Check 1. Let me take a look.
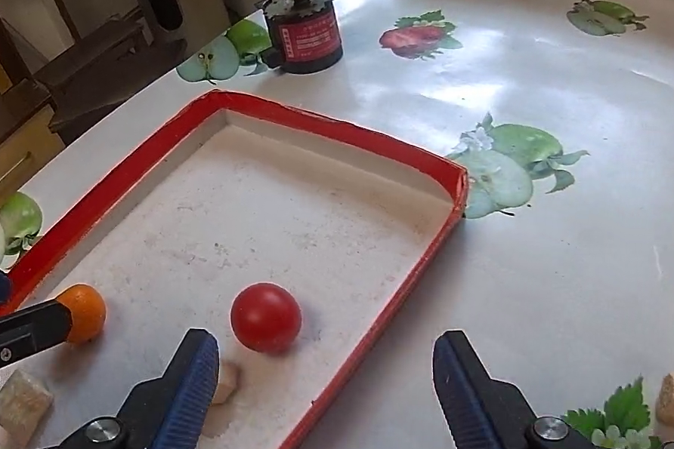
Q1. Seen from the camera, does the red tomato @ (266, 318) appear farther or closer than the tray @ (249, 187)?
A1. closer

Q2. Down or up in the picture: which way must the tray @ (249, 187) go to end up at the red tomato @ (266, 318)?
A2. down

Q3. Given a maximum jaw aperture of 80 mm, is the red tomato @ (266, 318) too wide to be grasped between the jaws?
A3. no

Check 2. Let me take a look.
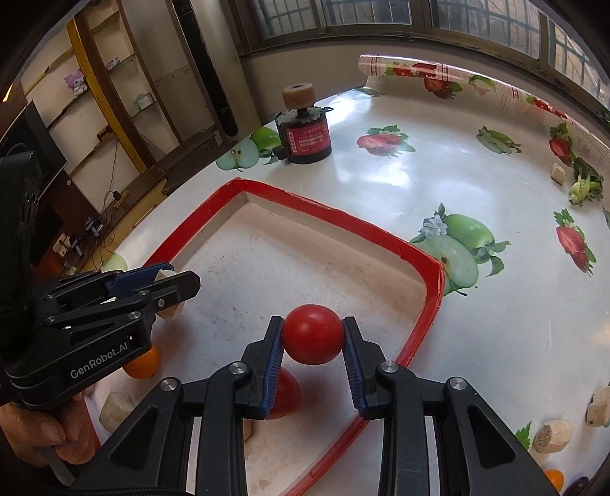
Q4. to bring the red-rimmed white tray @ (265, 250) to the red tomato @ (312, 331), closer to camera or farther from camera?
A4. closer

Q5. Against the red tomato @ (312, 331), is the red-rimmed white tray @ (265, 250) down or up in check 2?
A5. up

